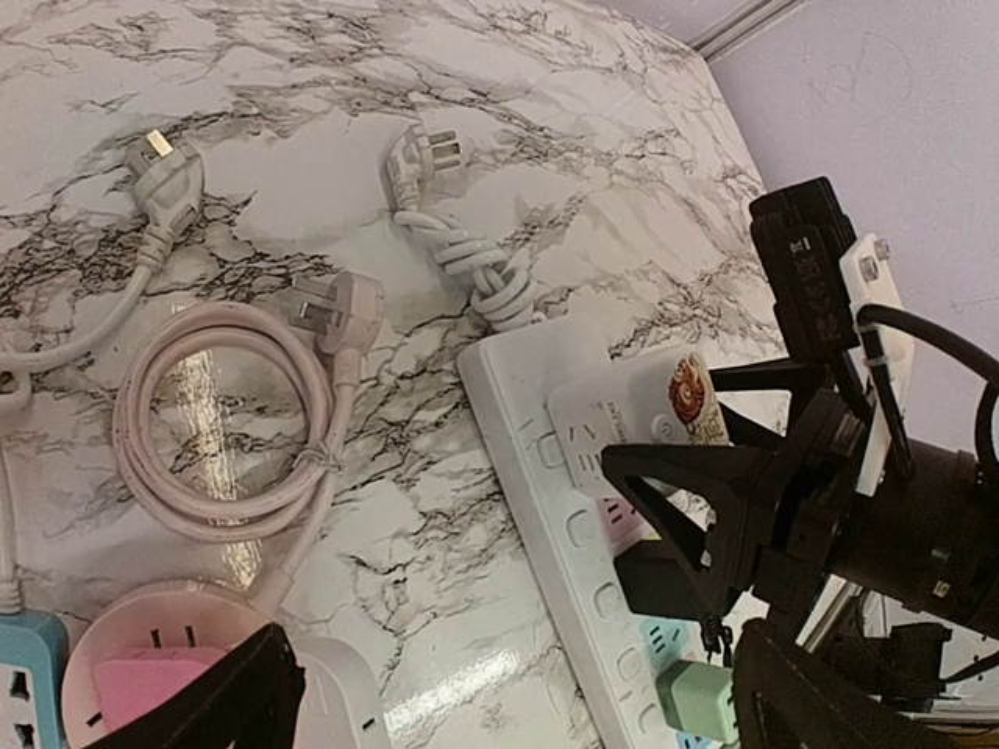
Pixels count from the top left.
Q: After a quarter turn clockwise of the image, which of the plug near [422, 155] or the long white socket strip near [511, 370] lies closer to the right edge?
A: the plug
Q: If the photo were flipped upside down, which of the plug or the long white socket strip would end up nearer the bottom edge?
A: the plug
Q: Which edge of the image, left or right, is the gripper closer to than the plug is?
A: right
